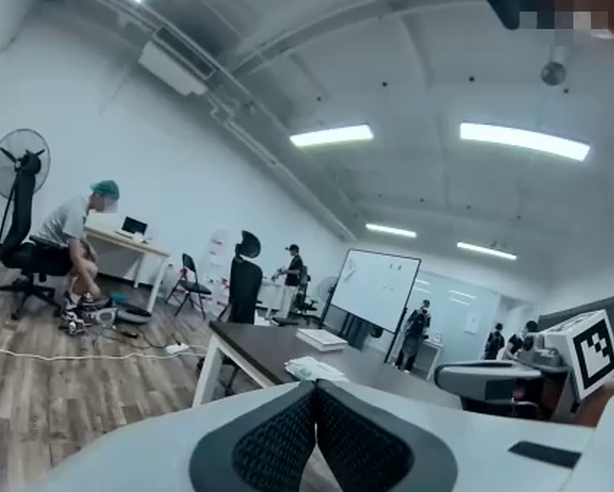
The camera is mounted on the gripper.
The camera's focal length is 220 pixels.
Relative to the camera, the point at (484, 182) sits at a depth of 3.23 m.
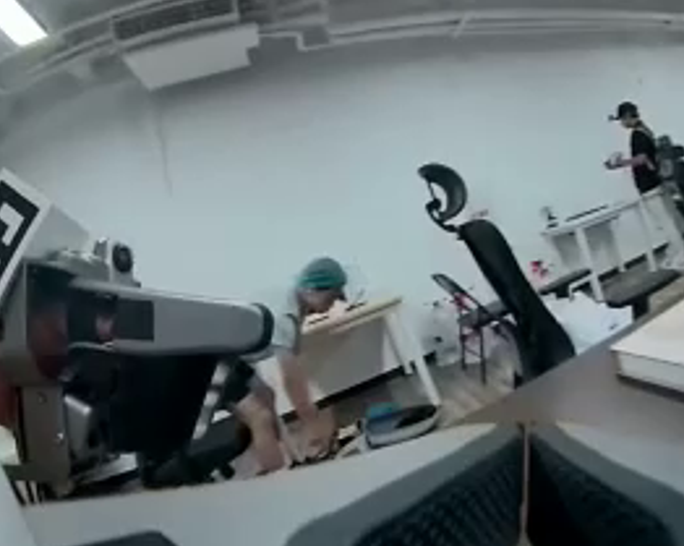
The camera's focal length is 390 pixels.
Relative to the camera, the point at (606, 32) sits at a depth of 3.31 m.
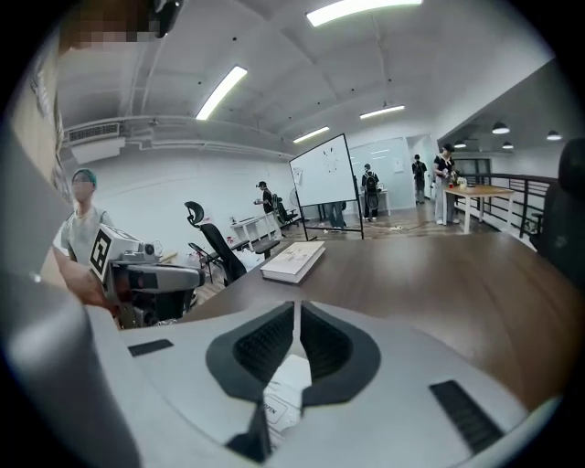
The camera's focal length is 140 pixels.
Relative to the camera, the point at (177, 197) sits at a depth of 2.35 m.
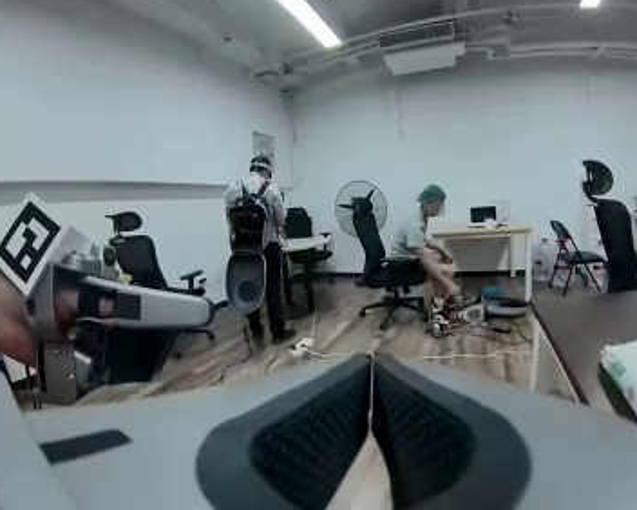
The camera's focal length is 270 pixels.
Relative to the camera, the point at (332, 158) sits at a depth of 3.88 m.
